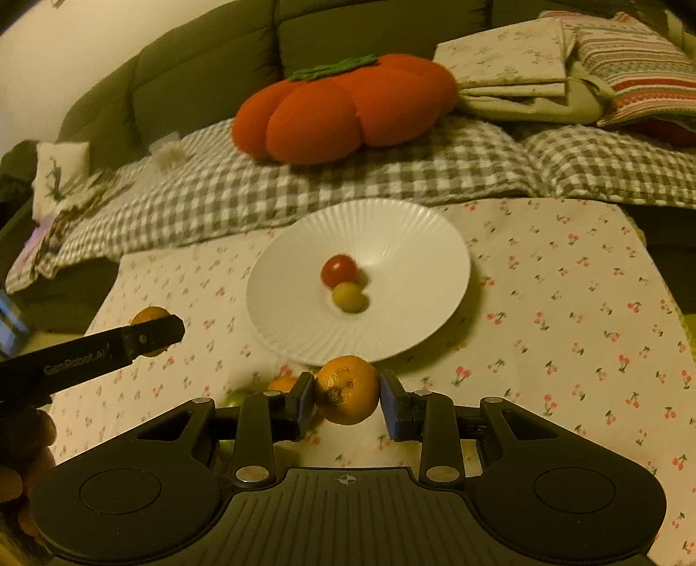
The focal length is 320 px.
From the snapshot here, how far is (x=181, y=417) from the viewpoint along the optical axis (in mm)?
78

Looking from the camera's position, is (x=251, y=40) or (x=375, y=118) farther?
(x=251, y=40)

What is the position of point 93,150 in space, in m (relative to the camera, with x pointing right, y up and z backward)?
(-0.969, 0.570, -0.842)

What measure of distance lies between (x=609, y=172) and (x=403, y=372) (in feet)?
1.30

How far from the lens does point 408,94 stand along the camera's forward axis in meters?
0.34

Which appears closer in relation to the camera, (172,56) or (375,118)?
(375,118)

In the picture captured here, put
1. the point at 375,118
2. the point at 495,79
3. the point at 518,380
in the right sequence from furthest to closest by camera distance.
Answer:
the point at 495,79
the point at 375,118
the point at 518,380

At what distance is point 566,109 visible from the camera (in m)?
0.36

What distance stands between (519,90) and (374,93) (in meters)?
0.27

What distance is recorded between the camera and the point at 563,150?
1.169ft

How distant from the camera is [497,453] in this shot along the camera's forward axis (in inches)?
2.58

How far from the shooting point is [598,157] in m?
0.32

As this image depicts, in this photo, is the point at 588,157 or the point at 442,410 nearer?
the point at 442,410

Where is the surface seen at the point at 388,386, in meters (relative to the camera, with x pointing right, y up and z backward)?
(0.015, -0.032, -0.117)

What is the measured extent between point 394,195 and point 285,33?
0.72 meters

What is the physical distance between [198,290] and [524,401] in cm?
38.3

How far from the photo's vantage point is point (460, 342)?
0.26m

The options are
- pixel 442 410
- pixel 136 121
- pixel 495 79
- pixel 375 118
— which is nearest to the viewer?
pixel 442 410

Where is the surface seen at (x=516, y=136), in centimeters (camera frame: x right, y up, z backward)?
(29.8, 29.2, -46.8)

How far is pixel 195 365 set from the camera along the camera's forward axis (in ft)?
1.01

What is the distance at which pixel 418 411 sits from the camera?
9.8 cm

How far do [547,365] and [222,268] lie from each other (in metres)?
0.39

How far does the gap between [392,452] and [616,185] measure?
1.438ft
